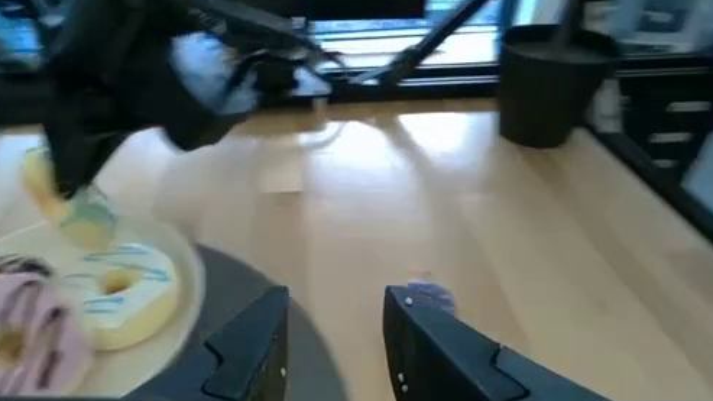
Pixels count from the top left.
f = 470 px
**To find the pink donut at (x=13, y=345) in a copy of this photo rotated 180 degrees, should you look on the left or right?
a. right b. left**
a.

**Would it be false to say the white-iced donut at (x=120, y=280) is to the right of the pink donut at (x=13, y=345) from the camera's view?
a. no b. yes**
a.

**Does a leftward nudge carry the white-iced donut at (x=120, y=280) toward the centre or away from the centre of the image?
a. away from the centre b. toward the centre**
a.

